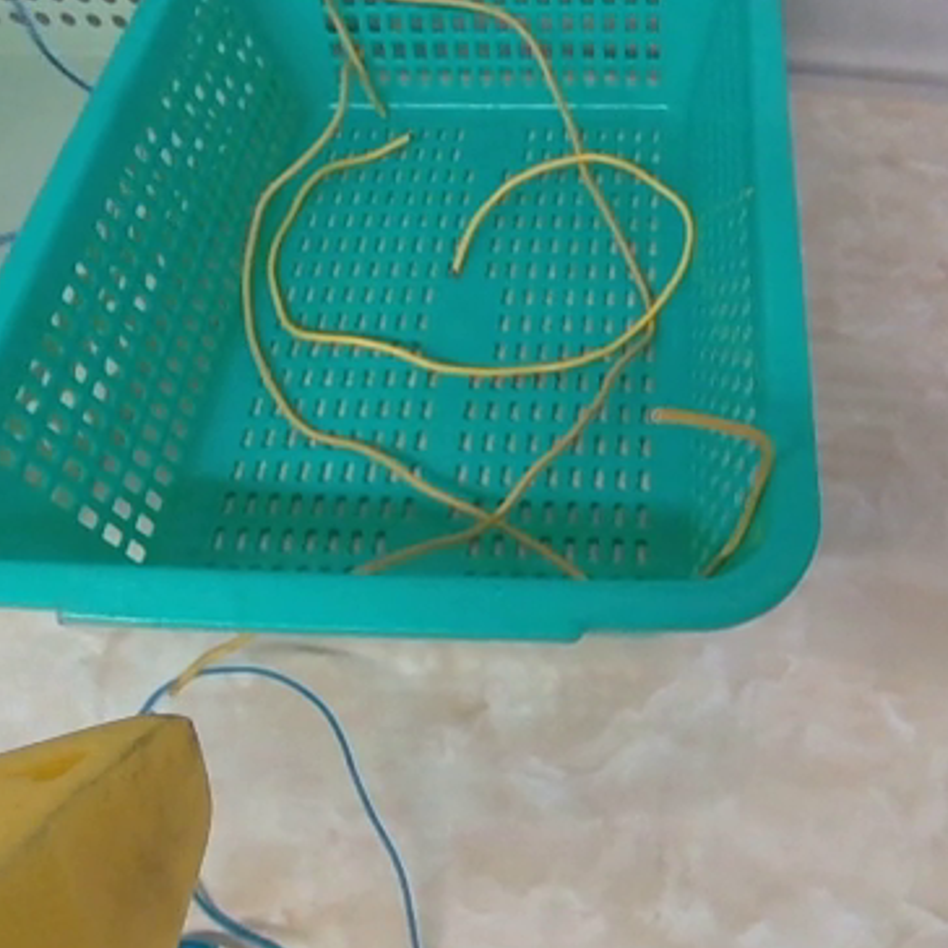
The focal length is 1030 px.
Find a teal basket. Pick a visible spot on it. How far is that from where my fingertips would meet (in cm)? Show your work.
Where the fingertips would meet: pixel (622, 765), depth ≈ 9.3 cm
Teal basket: pixel (785, 524), depth ≈ 27.4 cm
Forward = object depth - fingertip depth = 27.4 - 9.3 = 18.1 cm
Right of the fingertips ≈ 4.5 cm
Down from the fingertips ≈ 0.4 cm
Straight-line distance = √(forward² + right² + down²) = √(18.1² + 4.5² + 0.4²) = 18.7 cm
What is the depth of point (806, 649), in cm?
36.2
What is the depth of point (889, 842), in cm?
32.5
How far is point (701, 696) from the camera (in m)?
0.35
